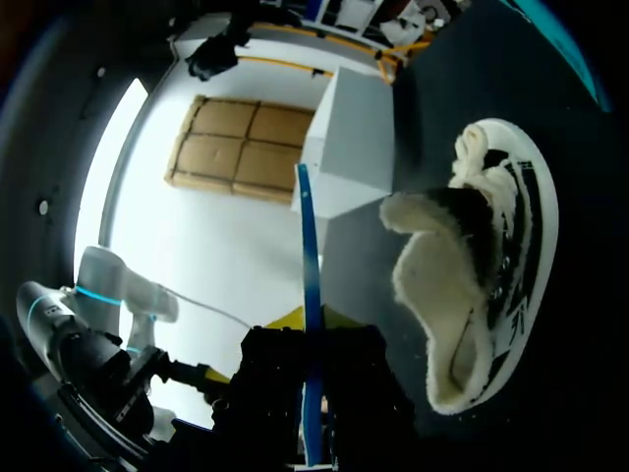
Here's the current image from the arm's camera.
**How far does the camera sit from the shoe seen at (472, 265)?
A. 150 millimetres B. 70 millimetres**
B. 70 millimetres

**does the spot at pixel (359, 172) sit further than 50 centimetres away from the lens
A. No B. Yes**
A. No

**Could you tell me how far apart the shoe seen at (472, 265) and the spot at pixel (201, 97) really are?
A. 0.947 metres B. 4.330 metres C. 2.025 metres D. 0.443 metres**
C. 2.025 metres

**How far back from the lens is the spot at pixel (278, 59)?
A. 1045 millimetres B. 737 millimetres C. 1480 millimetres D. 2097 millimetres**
C. 1480 millimetres

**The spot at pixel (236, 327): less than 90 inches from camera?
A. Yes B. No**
A. Yes

